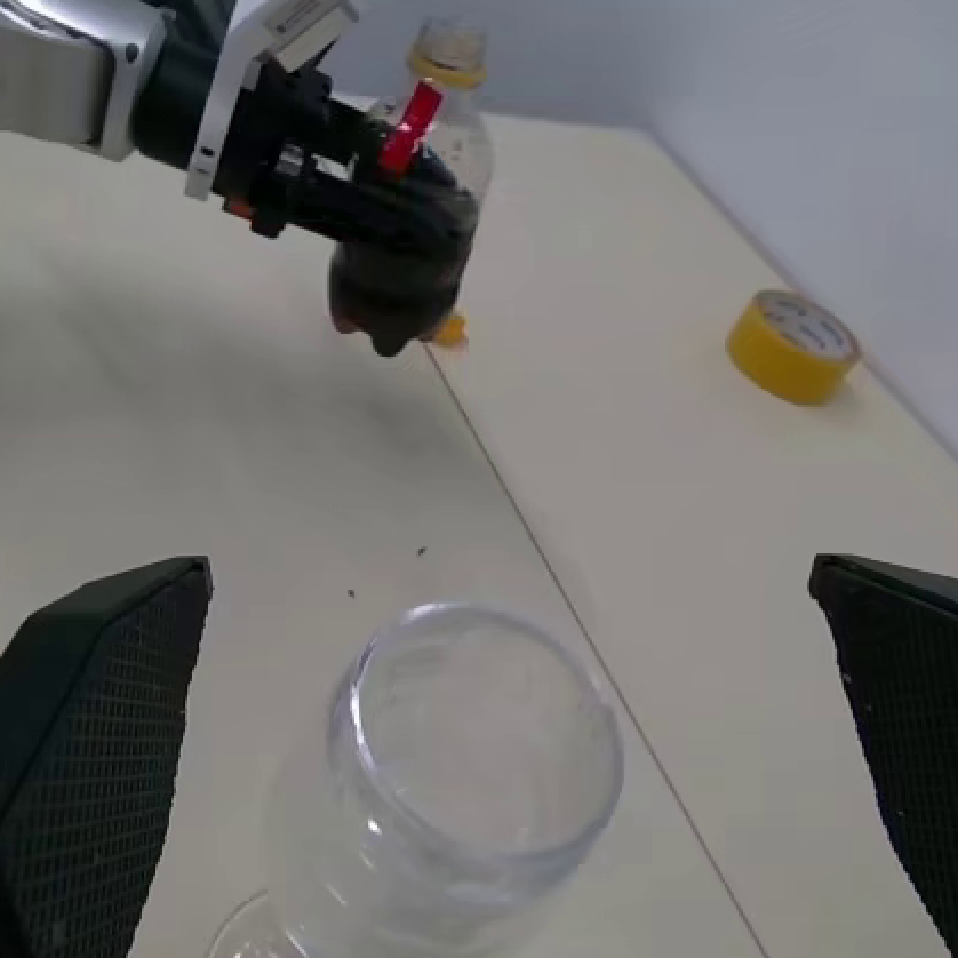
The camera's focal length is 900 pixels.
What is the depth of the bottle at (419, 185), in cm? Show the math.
Physical span ≈ 15.2 cm
Edge pixels: (379, 351), (460, 20)
Span in pixels = √((460 - 379)² + (351 - 20)²) = 341 px
Depth = focal length × physical span / span in pixels = 900 × 15.2 / 341 = 40.1 cm
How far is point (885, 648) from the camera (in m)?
0.088
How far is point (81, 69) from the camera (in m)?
0.340
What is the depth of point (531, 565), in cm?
45.7
